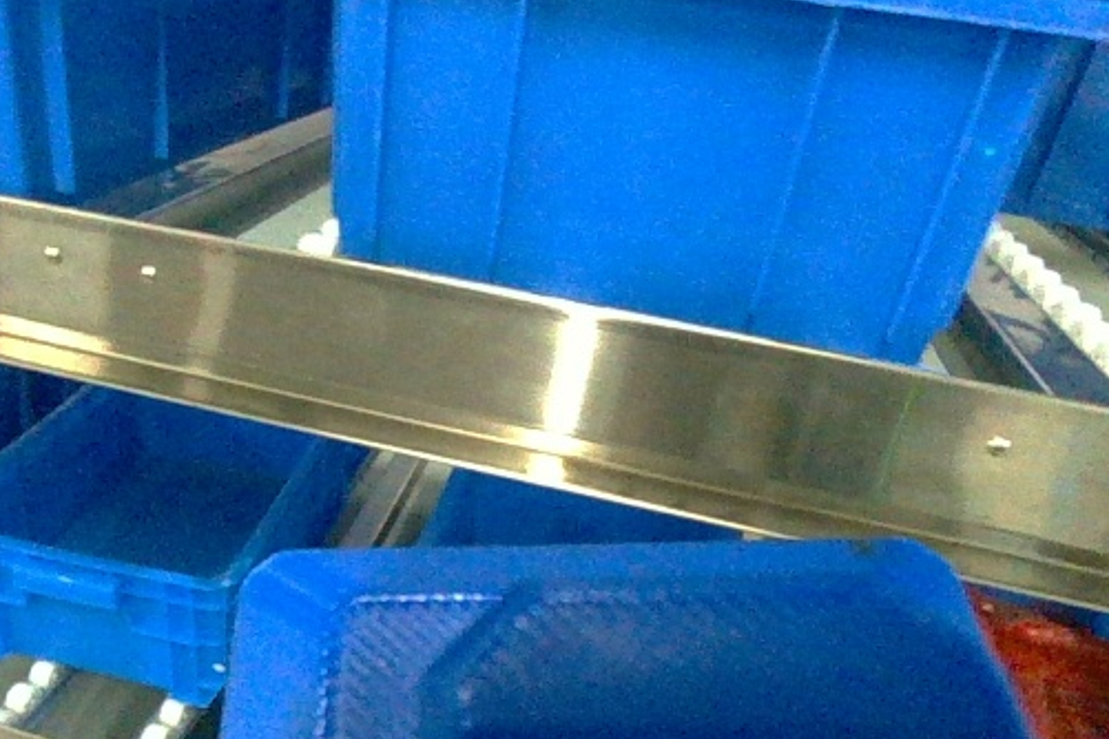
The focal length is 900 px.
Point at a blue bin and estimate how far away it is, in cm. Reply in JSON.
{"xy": [764, 147], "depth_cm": 40.2}
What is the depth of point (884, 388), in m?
0.381
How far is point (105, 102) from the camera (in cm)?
50.6
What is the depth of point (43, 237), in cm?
45.6
